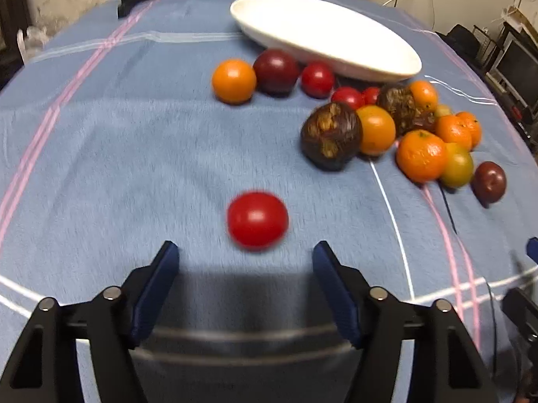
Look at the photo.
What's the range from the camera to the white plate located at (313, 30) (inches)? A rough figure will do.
It's roughly 11 in from the lens.
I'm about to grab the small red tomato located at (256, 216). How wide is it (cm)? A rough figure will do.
3 cm wide.
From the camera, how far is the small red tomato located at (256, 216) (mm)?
About 108 mm.
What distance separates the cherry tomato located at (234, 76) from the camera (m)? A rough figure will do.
It's roughly 0.17 m from the lens.
